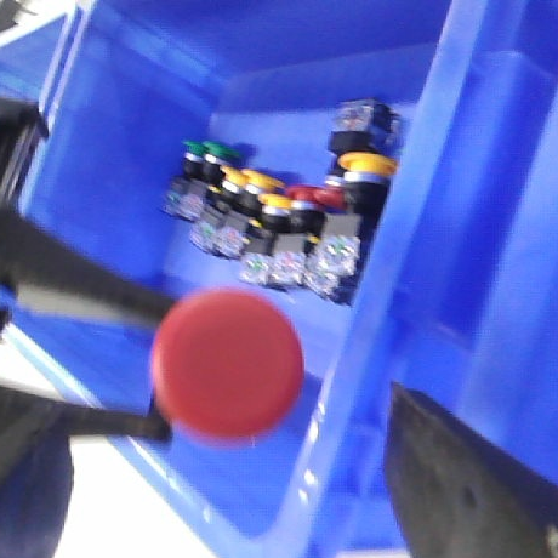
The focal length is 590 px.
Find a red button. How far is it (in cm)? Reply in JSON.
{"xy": [226, 351], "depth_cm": 13.6}
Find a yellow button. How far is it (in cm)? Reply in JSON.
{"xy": [356, 160], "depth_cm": 35.4}
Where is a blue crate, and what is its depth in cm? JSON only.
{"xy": [479, 225], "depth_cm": 20.9}
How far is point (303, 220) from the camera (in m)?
0.413
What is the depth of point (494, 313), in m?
0.166
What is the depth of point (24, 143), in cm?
19.1
